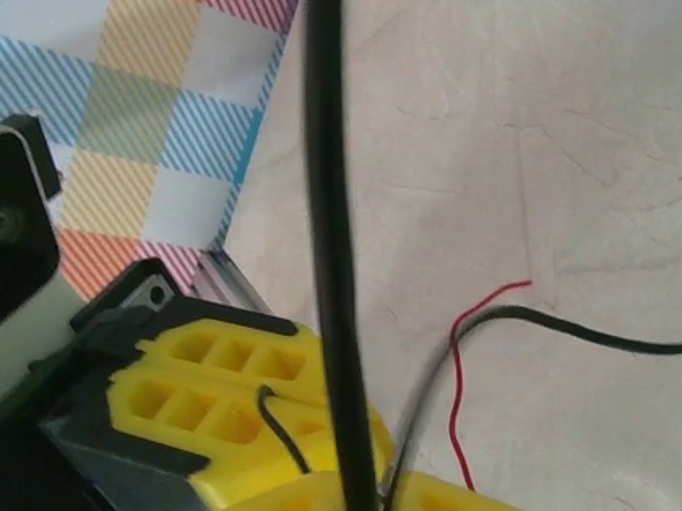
[request] Not the pixel distance, the real one: how far is the surface at (187,21) from the surface at (653,208)?
[reply] Approx. 51.4 centimeters
[request] Estimate how far from the lens the surface at (233,274) is.
[reply] Approx. 67.4 centimeters
[request] Straight-line distance, the surface at (453,201) to the surface at (205,396)?
[reply] Approx. 28.6 centimeters
